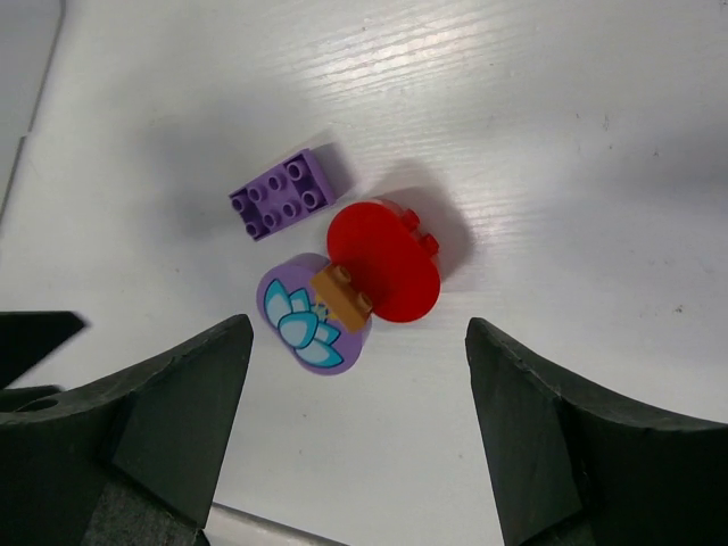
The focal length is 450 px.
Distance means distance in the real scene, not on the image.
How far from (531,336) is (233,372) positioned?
15.9cm

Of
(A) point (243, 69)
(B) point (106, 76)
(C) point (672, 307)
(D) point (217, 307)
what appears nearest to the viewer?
(C) point (672, 307)

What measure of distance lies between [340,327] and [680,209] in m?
0.156

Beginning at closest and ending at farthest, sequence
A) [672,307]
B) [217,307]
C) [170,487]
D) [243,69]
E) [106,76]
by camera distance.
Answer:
[170,487] → [672,307] → [243,69] → [106,76] → [217,307]

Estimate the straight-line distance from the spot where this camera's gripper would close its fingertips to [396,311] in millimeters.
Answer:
71

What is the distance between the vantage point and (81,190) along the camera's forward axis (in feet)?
1.150

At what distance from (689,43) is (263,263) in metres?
0.243

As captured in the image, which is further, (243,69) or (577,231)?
(243,69)

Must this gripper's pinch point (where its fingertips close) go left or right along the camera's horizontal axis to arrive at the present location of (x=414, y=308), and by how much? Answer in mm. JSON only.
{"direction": "right", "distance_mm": 25}

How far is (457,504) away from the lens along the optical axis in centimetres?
31.5

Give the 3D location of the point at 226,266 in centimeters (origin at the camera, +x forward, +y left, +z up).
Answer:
(31.3, 10.3, 0.3)

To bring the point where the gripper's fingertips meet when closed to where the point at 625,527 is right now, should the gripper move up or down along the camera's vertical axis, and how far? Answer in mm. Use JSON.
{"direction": "down", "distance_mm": 16}

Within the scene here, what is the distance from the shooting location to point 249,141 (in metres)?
0.258

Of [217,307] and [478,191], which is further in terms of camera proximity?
[217,307]

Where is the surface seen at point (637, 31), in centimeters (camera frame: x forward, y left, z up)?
(16.1, -9.6, 8.7)

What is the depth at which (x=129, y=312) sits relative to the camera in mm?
398

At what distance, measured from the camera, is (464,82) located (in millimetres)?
194

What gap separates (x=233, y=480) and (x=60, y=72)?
0.385 meters

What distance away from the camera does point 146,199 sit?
0.320 metres

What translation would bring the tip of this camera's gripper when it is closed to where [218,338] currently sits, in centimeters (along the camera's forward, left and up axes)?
(-3.0, 3.6, 0.0)

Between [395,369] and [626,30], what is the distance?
21.0 cm

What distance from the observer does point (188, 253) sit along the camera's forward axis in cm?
32.5

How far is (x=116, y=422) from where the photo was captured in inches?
2.88

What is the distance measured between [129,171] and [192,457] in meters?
0.275

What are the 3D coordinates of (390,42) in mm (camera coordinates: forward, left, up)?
(200, -8, 103)

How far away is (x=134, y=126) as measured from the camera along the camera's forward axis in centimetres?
29.4

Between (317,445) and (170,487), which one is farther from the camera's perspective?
(317,445)
